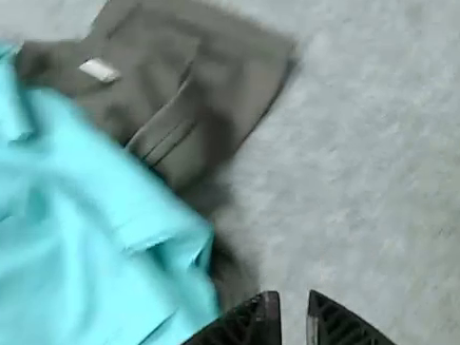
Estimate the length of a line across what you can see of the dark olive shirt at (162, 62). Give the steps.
Real size ≈ 12.4 cm
Edges: (97, 15), (254, 129)
Size in the image = √((254 − 97)² + (129 − 15)²) = 194 px
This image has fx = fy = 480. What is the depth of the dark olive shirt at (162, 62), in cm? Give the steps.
Distance = focal length × real size / size in the image = 480 × 12.4 / 194 = 30.7 cm
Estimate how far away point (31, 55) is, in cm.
30.0
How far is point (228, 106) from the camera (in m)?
0.300
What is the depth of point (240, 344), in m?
0.109
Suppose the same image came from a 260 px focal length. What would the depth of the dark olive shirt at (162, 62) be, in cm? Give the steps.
Distance = focal length × real size / size in the image = 260 × 12.4 / 194 = 16.6 cm
